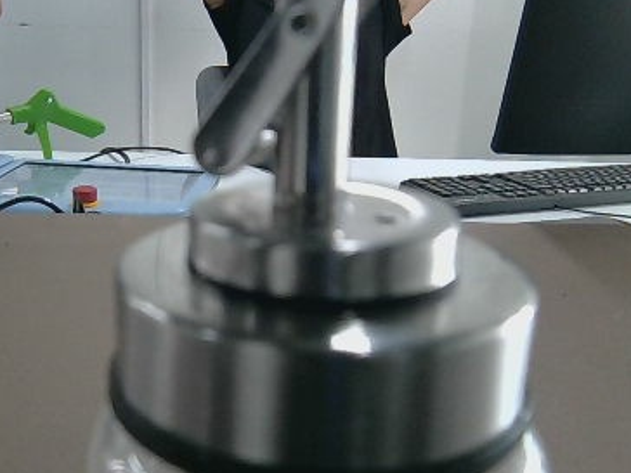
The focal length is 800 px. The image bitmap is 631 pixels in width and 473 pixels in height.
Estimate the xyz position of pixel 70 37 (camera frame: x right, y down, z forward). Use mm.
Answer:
(-748, -610, 2406)

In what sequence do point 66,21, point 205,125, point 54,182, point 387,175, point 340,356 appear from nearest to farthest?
point 340,356, point 205,125, point 54,182, point 387,175, point 66,21

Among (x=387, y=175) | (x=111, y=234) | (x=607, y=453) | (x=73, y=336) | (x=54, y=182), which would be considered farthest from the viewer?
(x=387, y=175)

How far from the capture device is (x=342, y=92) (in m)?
0.14

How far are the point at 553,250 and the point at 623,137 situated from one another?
24.5 centimetres

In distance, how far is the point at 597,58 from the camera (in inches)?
30.94

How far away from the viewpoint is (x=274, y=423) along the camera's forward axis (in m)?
0.11

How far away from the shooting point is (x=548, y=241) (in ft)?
2.19

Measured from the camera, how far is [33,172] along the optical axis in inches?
41.89

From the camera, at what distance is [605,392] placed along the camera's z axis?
42.6 cm

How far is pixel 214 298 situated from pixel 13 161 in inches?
42.15

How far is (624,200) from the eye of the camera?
117.2cm

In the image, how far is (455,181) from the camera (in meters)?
1.18

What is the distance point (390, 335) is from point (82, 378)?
1.033 feet

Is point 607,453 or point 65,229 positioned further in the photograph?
point 65,229

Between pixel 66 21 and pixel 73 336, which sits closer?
pixel 73 336

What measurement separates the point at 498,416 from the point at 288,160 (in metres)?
0.06

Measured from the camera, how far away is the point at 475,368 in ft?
0.42

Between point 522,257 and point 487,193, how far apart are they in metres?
0.51

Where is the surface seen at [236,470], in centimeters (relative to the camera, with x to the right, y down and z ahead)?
(-1.1, 3.4, 11.5)

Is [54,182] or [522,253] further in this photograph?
[54,182]

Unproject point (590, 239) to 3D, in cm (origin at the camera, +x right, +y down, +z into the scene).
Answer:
(22.2, 0.3, 67.8)

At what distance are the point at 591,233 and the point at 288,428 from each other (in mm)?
631
